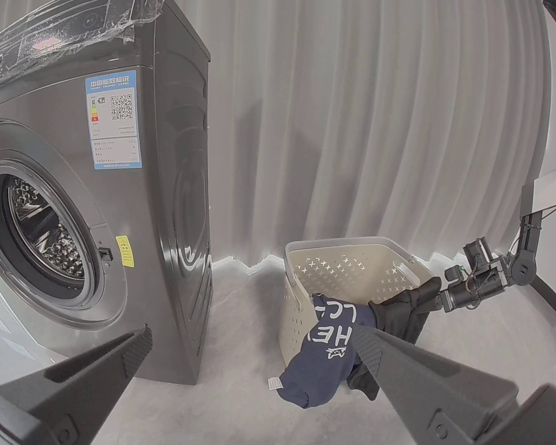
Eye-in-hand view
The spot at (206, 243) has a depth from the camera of 0.652 m.
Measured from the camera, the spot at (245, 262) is 1.022 m away.
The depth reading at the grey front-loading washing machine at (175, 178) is 0.316 m.
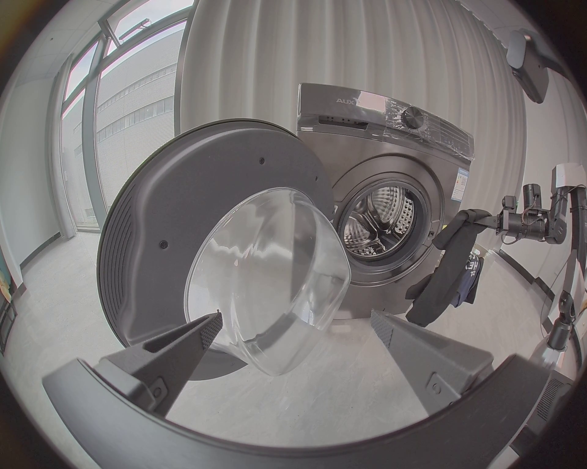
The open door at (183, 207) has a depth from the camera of 0.119 m.
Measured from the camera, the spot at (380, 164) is 0.379 m away.
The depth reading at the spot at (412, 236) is 0.508 m.
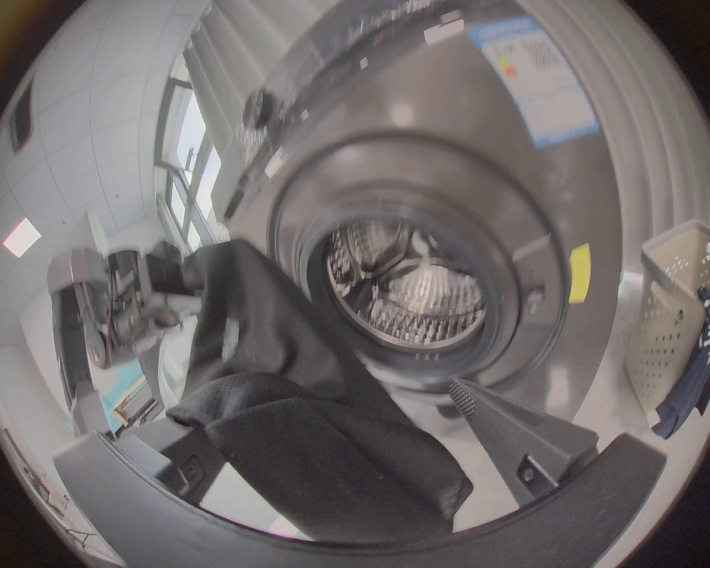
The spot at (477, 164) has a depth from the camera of 0.128 m.
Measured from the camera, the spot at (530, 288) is 0.155 m away.
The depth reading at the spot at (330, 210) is 0.236 m.
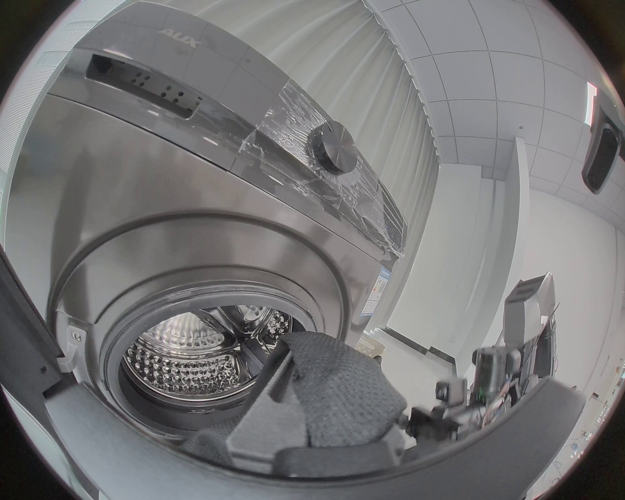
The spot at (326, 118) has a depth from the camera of 0.160 m.
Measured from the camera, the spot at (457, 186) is 1.944 m away.
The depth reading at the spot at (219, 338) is 0.476 m.
